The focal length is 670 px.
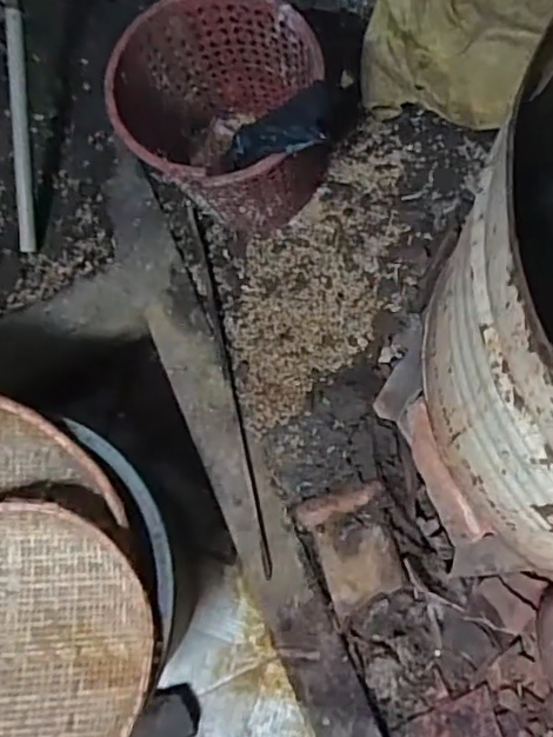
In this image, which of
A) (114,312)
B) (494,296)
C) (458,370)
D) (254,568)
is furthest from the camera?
(114,312)

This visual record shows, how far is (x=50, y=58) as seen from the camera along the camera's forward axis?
1.234m

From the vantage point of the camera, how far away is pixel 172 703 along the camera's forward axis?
1077 mm

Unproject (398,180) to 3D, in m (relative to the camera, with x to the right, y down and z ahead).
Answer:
(0.213, -0.322, 1.108)

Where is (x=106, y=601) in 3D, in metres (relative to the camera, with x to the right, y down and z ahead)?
(-0.205, 0.290, 0.890)

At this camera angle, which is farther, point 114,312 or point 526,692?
point 114,312

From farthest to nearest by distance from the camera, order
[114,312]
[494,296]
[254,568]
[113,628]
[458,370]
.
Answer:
[114,312] → [254,568] → [113,628] → [458,370] → [494,296]

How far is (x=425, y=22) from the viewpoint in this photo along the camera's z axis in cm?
111.2

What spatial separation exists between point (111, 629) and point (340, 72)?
94.2 cm

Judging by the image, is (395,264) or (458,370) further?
(395,264)

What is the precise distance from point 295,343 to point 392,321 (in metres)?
0.155

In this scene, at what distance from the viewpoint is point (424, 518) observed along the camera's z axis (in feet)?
3.113

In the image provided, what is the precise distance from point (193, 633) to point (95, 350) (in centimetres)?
50.5

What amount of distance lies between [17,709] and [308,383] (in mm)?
546

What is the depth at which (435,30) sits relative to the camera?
1117mm

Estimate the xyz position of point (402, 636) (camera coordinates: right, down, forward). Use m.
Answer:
(0.184, 0.375, 0.933)

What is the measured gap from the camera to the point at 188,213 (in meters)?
1.110

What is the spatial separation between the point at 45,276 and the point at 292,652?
2.312ft

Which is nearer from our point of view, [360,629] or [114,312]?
[360,629]

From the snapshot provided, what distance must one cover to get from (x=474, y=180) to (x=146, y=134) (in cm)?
53.2

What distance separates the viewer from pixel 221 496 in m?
1.010

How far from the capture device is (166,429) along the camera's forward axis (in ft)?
4.103

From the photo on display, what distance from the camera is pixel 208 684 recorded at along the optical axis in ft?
3.583
